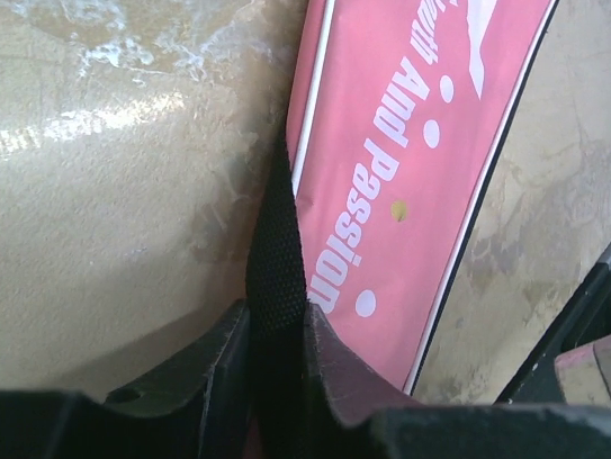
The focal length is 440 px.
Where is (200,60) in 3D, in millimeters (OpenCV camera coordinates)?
(-37, -60, 158)

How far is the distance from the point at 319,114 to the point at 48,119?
0.326 ft

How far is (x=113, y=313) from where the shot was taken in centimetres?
13.6

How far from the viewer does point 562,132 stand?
1.197 ft

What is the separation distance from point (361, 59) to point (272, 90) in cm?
4.8

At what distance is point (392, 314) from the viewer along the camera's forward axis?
0.21m

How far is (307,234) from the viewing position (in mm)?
179

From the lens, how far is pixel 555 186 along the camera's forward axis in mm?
355

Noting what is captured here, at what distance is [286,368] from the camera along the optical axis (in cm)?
14.9

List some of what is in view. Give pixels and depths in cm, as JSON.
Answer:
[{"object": "pink cover", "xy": [418, 172], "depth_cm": 22.2}]

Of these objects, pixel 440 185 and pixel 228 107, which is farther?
pixel 440 185

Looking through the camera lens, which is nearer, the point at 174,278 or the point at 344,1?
the point at 174,278

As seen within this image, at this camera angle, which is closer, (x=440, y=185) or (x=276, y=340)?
(x=276, y=340)

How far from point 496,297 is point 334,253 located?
15.9 centimetres

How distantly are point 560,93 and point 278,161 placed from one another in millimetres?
308

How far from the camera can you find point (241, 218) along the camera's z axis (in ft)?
0.55

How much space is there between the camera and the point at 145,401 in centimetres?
7.0

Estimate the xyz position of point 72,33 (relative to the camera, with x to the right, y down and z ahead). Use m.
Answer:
(-0.070, -0.059, 0.131)
